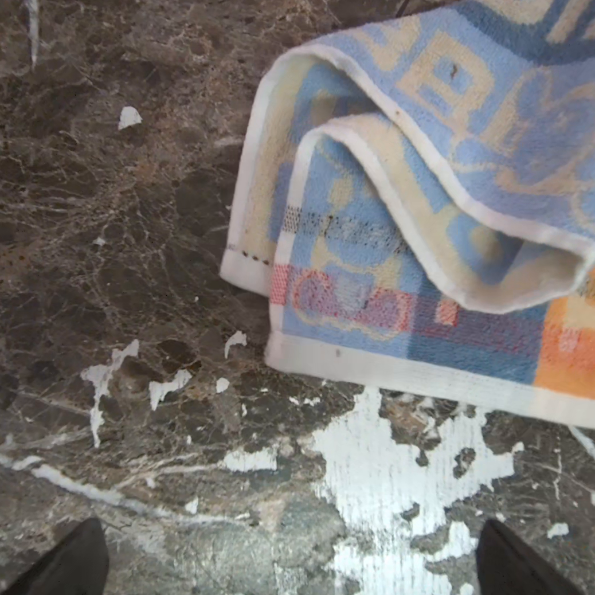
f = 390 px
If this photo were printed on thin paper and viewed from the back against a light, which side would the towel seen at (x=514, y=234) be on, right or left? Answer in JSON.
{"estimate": "left"}
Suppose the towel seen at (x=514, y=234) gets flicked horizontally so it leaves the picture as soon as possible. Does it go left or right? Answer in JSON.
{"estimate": "right"}
